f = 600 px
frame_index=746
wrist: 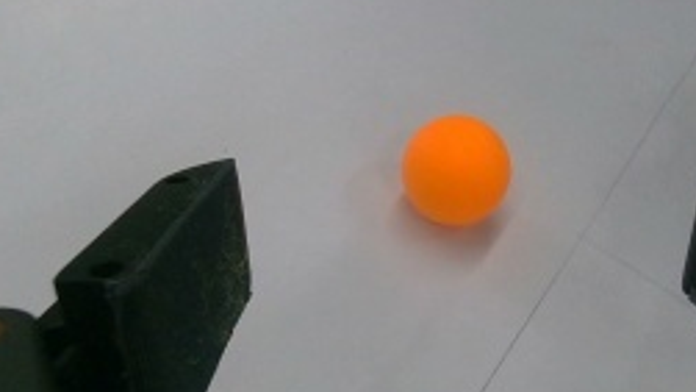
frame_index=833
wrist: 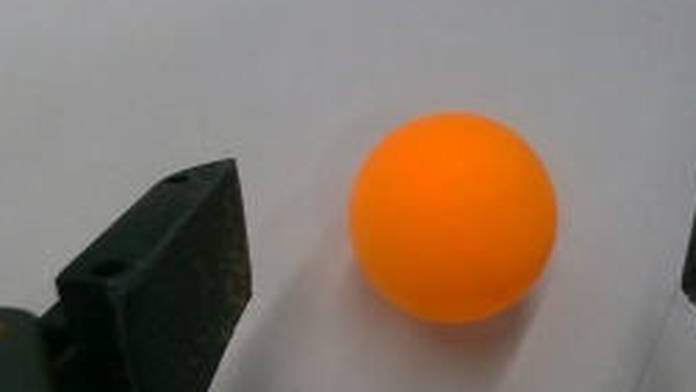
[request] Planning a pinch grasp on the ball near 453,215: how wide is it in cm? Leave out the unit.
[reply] 3.6
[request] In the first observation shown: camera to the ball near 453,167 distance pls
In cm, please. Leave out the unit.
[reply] 20.6
